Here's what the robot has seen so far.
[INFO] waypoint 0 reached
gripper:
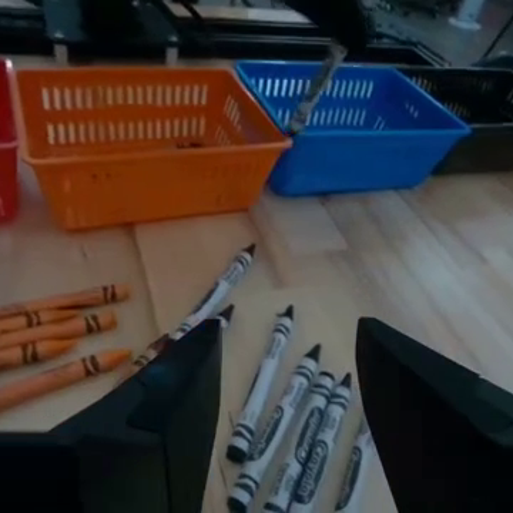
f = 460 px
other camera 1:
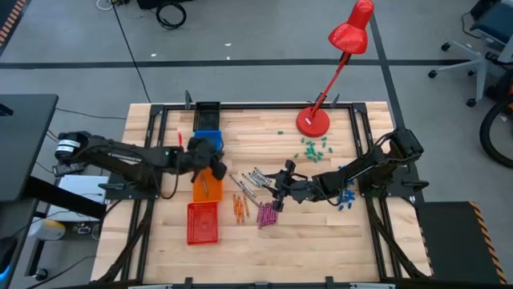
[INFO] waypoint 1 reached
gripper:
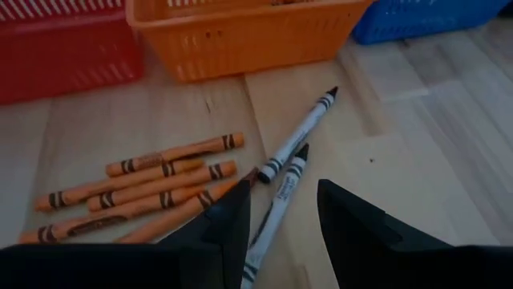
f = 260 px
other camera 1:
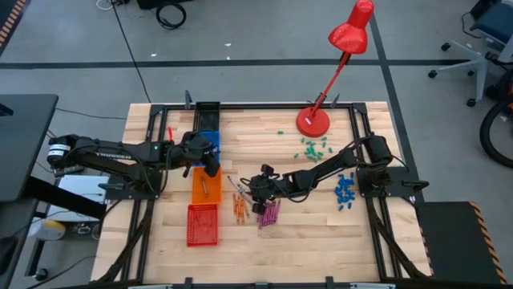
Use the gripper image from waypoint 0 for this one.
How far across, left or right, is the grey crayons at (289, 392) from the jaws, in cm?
1.1 right

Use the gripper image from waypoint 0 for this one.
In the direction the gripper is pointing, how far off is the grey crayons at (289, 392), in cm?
8.5

